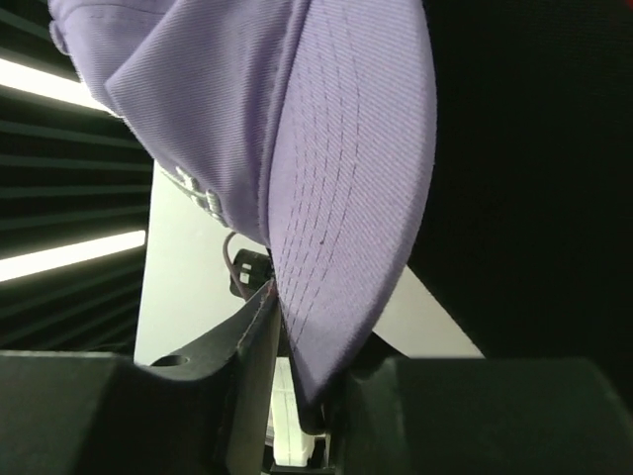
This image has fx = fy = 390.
0.2 feet — is the surface at 288,198 closer than that to the camera? Reply YES or NO. Answer: NO
Estimate the distance between the camera and the surface at 202,458. Answer: approximately 0.2 feet
Based on this photo, what's the distance between the surface at 348,32 and the surface at 202,458? Answer: approximately 0.3 feet
does the surface at 58,332 sit closer to the lens than the surface at 8,219 does
Reply YES or NO. Answer: NO
